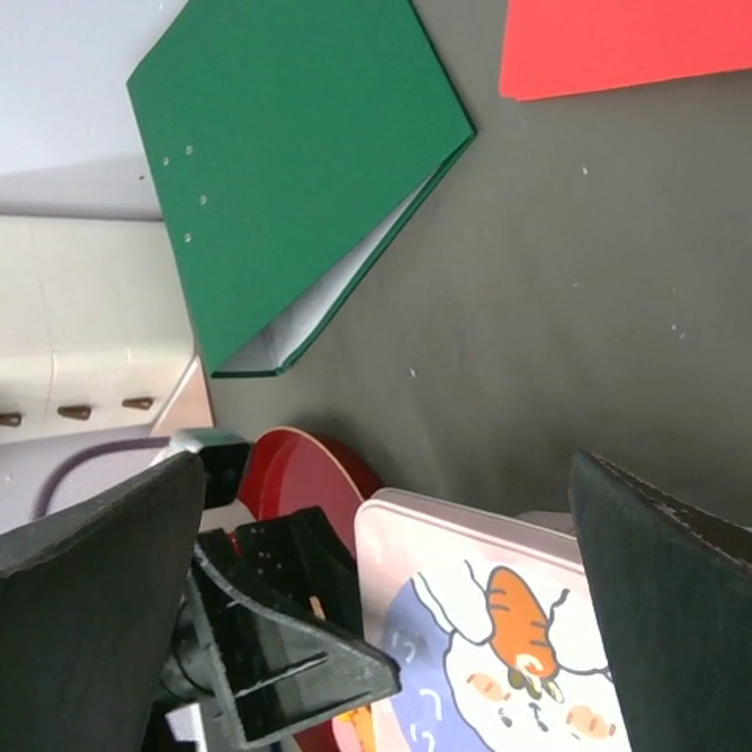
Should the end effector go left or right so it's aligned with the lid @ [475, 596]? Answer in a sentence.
The answer is right.
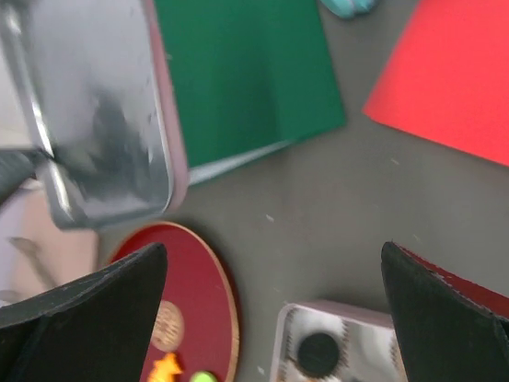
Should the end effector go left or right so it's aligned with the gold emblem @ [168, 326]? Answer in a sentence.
The answer is left.
